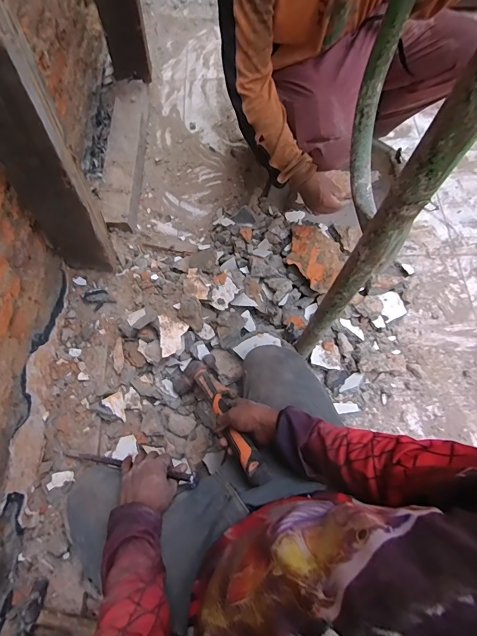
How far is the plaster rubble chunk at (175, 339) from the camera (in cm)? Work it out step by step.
Opposite edges: (163, 314), (163, 358)
Physical span across the line of sight ≈ 10.4 cm
Span in pixels = 358 − 314 = 44 px
Focal length ≈ 360 px
Depth = focal length × physical span ÷ span in pixels = 360 × 10.4 ÷ 44 = 85.1 cm
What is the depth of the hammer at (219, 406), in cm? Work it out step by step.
Opposite edges: (192, 360), (267, 483)
Physical span across the line of sight ≈ 28.4 cm
Span in pixels = √((267 − 192)² + (483 − 360)²) = 144 px
Depth = focal length × physical span ÷ span in pixels = 360 × 28.4 ÷ 144 = 71.0 cm
